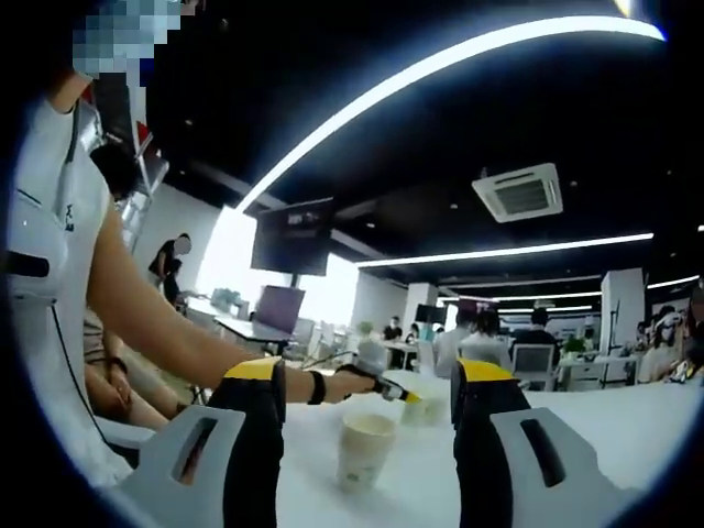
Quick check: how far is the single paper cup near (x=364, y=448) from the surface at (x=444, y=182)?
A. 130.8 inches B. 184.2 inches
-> A. 130.8 inches
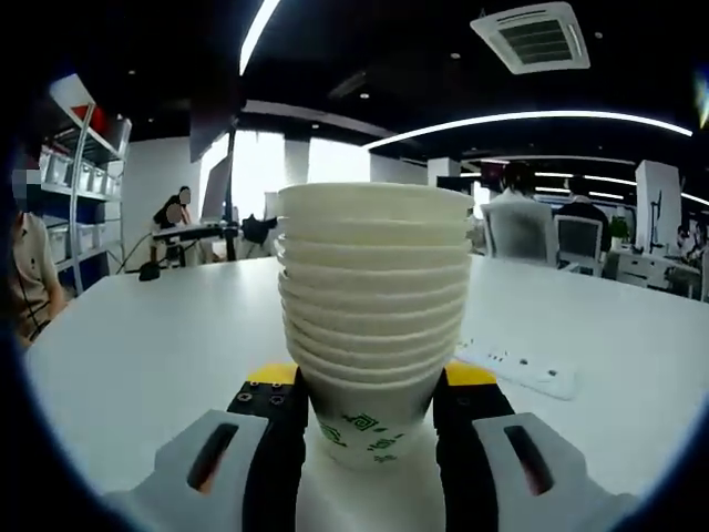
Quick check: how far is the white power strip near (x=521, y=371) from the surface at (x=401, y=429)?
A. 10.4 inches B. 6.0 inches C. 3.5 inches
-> B. 6.0 inches
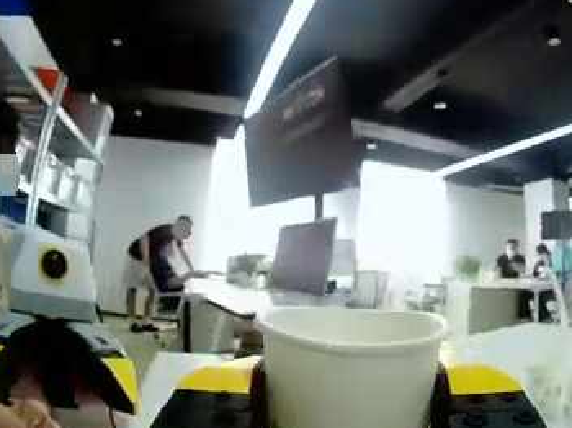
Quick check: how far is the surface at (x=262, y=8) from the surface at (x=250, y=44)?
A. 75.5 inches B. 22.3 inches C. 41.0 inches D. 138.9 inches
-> B. 22.3 inches
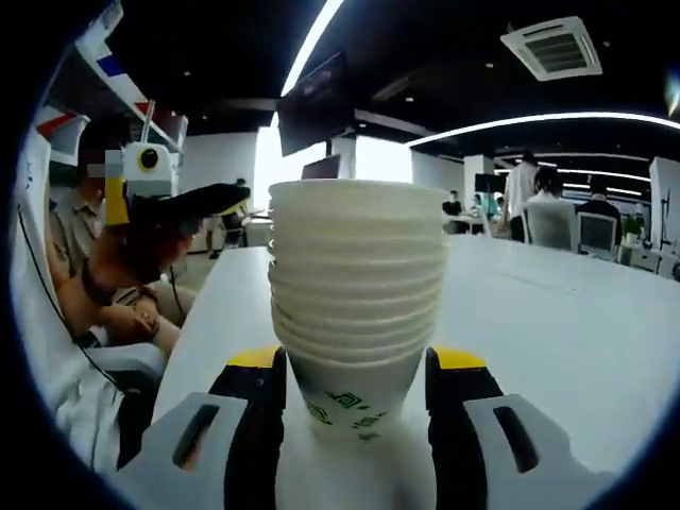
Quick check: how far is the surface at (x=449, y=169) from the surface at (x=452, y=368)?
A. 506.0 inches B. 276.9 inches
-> B. 276.9 inches
